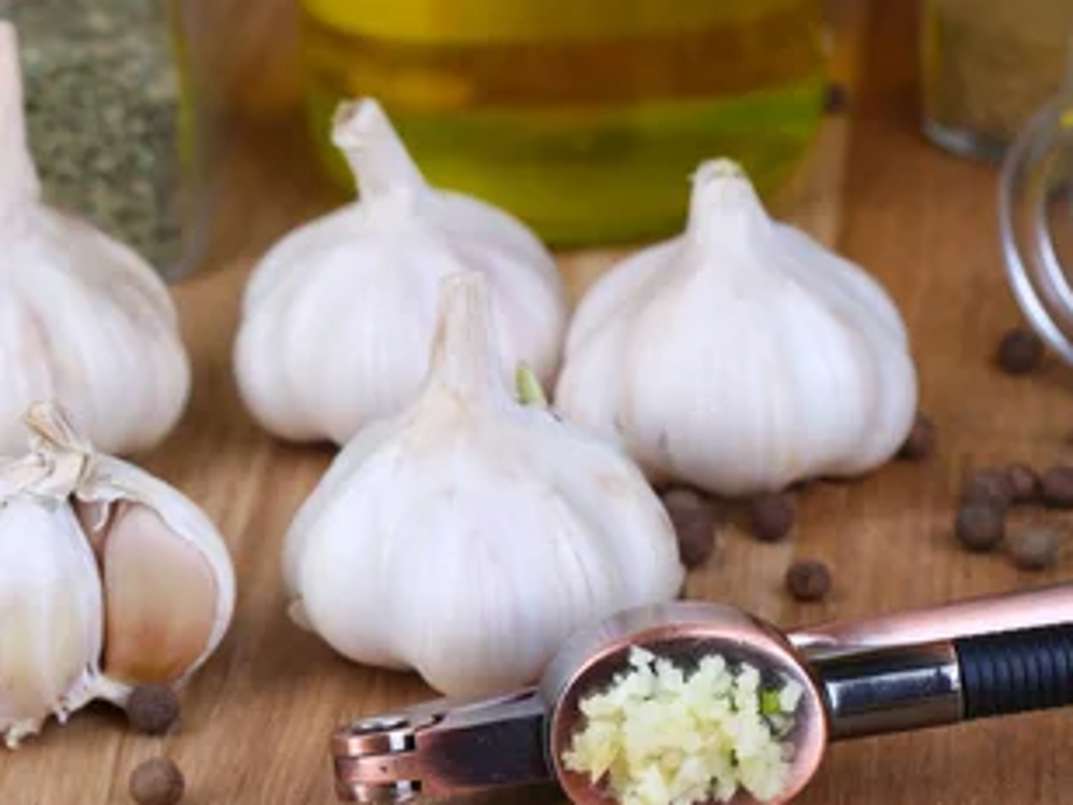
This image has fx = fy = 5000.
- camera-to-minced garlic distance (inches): 23
